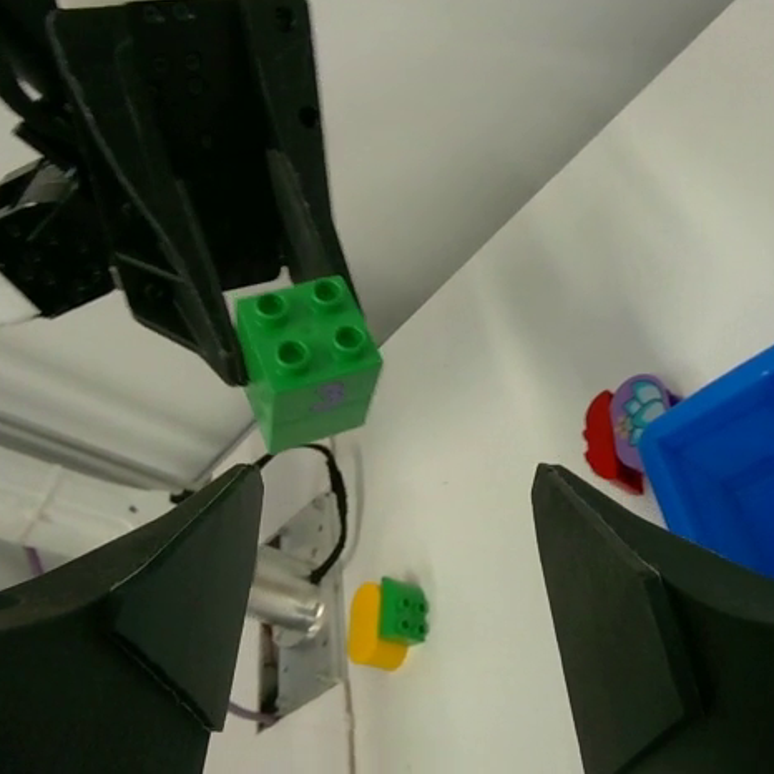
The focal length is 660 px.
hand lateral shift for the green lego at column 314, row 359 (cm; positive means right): -2.1
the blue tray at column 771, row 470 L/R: right
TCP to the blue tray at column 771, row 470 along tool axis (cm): 10.6
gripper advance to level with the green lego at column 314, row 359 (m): 0.036
